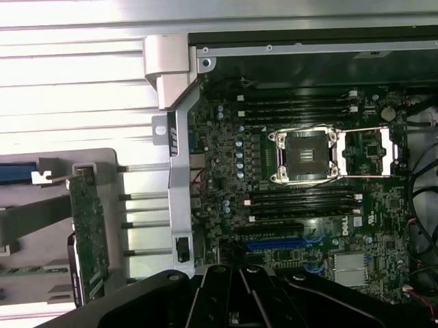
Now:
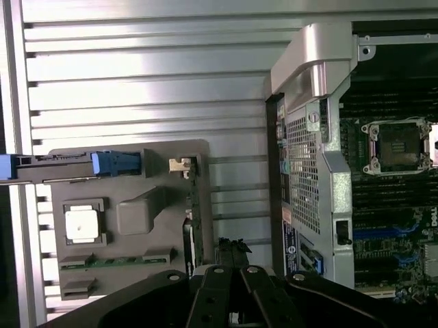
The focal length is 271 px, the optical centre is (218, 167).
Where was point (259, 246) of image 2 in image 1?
[169, 255]
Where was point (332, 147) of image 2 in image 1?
[179, 161]
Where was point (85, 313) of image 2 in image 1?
on the gripper
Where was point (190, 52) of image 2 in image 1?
[97, 60]
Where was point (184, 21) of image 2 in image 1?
[91, 29]
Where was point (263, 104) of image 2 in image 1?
hidden
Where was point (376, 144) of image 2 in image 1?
[282, 152]
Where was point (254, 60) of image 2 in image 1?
hidden
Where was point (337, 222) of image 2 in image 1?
[177, 239]
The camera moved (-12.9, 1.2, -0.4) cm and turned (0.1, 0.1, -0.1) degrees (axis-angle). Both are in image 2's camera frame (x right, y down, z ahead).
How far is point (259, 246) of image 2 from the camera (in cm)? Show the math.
Same point in image 1: (169, 255)
Lens distortion: small
Corrected for the turn = (169, 255) rotated by (-0.1, -0.1, 0.1) degrees = (168, 255)
Parallax in x = 168 - 259 = -91 px
Pixels from centre = 168 - 218 = -50 px
Depth = (focal length × move right - pixels from centre × move ahead) / parallax = (271 × (-12.9) - (-50) × (-0.4)) / (-91) = (-3495.9 - 20) / (-91) = -3515.9 / (-91) = 38.6 cm
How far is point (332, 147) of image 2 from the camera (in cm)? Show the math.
Same point in image 1: (179, 161)
Lens distortion: small
Corrected for the turn = (179, 161) rotated by (-0.1, -0.1, 0.1) degrees = (179, 161)
Parallax in x = 179 - 332 = -153 px
Pixels from centre = 179 - 218 = -39 px
Depth = (focal length × move right - pixels from centre × move ahead) / parallax = (271 × (-12.9) - (-39) × (-0.4)) / (-153) = (-3495.9 - 15.6) / (-153) = -3511.5 / (-153) = 23.0 cm
